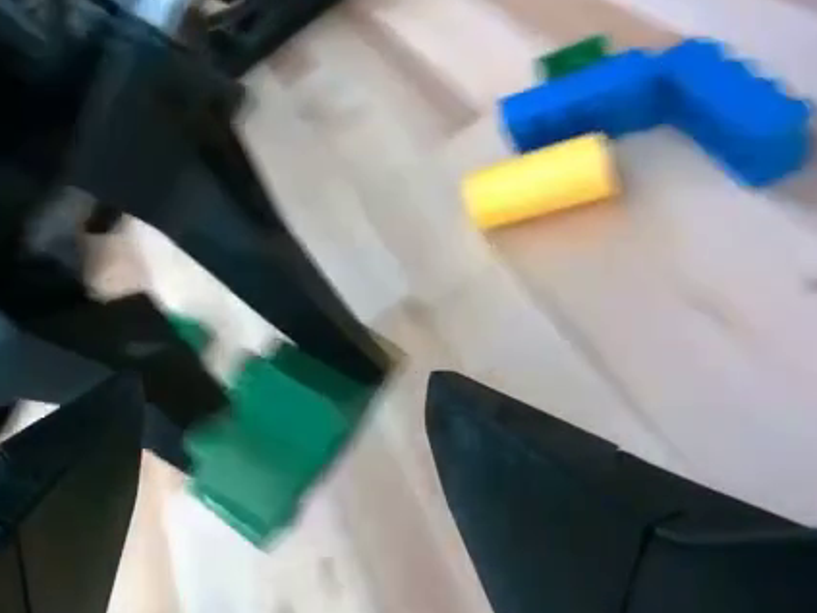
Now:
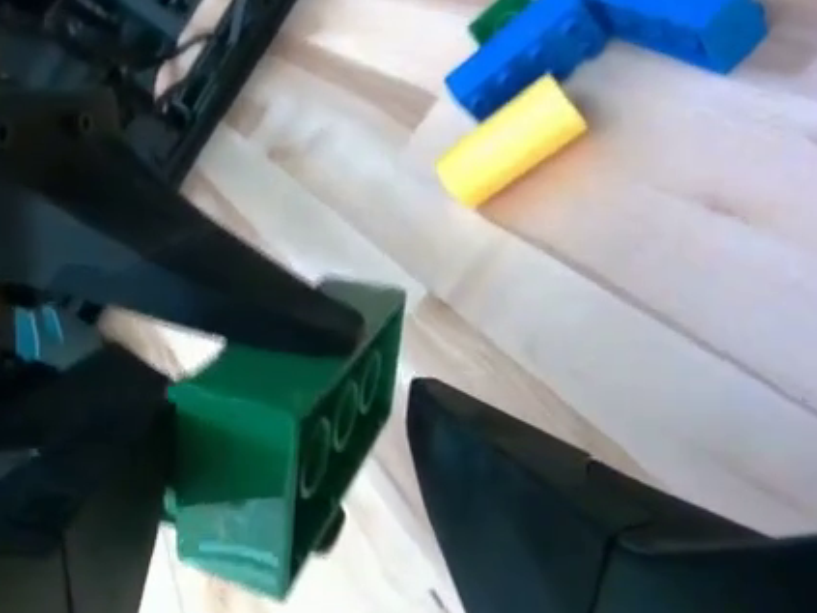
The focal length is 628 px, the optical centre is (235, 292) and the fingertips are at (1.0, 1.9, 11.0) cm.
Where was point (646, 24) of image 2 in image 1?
[701, 116]
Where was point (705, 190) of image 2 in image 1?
[698, 287]
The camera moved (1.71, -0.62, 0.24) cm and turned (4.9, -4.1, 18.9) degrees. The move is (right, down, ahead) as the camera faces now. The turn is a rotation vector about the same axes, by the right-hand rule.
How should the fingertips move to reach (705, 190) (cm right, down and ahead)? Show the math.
Same point in image 1: (698, 287)
Lens distortion: small
Without the rotation = (698, 287) rotated by (-4.9, 4.1, -18.9) degrees = (747, 176)
Disparity in x = 747 - 705 = 42 px
Pixels from centre = 747 - 235 = 512 px
Depth = (focal length · move right - pixels from centre · move ahead) / disparity = (628 · 1.71 - 512 · 0.24) / 42 = (1073.88 - 122.88) / 42 = 951 / 42 = 22.6 cm
Right of the camera ≈ 17.2 cm
Down from the camera ≈ -3.7 cm
From the fingertips = (right, down, depth) - fingertips = (17.2, -3.7, 22.6) - (1.0, 1.9, 11.0) = (16.2, -5.6, 11.6) cm
Is that point where the fingertips would close? no
